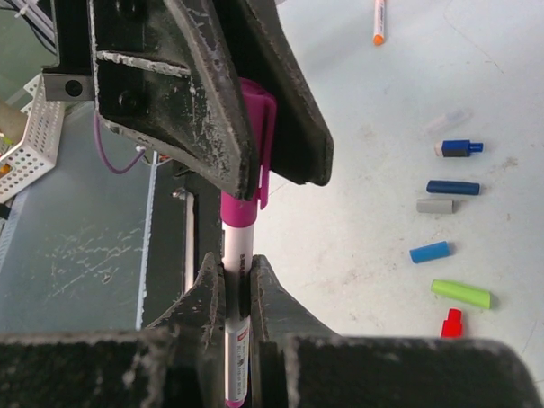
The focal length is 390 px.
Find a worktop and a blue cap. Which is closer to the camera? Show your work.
Worktop: pixel (396, 90), depth ≈ 45.0 cm
Blue cap: pixel (429, 252), depth ≈ 32.5 cm
Comparison: 32.5 < 45.0
Answer: blue cap
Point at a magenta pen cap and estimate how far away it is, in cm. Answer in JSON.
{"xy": [242, 213], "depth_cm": 11.1}
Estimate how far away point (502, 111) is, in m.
0.369
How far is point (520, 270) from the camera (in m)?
0.292
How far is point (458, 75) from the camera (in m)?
0.417
